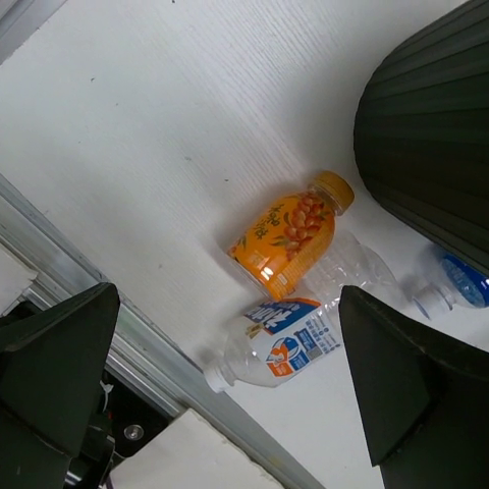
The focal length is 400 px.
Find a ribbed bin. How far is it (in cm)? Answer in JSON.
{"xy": [465, 124], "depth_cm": 19.5}
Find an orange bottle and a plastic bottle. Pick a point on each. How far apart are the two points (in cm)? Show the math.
Orange bottle: at (292, 233), depth ≈ 32.3 cm
Plastic bottle: at (281, 336), depth ≈ 35.0 cm
Gap in the image plane ≈ 8.9 cm
Depth gap = 35.0 − 32.3 = 2.7 cm
Total distance = √(gap in the image plane² + depth gap²) = √(8.9² + 2.7²) = 9.3 cm
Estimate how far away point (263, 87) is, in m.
0.348
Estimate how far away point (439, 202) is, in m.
0.229
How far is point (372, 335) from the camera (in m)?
0.112
